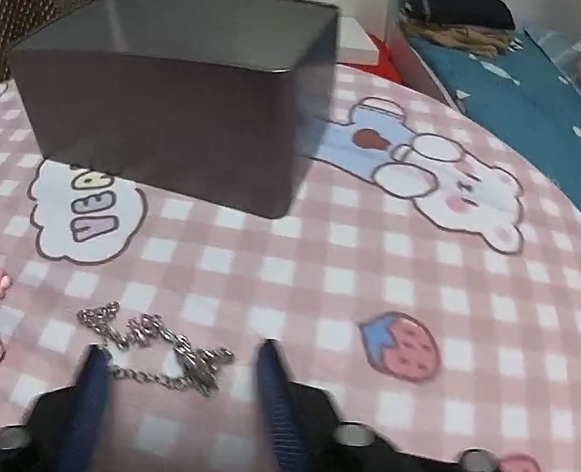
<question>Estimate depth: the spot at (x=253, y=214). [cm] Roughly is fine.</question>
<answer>Around 19 centimetres.</answer>
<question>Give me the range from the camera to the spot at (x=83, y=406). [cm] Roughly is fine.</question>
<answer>Around 8 centimetres.</answer>
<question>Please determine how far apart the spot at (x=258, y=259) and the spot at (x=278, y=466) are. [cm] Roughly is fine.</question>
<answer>Around 8 centimetres.</answer>
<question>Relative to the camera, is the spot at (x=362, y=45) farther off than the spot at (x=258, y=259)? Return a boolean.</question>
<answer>True</answer>
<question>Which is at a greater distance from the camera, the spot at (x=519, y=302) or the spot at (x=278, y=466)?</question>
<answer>The spot at (x=519, y=302).</answer>
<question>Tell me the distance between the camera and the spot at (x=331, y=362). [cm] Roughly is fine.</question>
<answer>Around 14 centimetres.</answer>
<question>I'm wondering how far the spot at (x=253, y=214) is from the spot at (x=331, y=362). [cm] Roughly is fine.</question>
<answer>Around 7 centimetres.</answer>
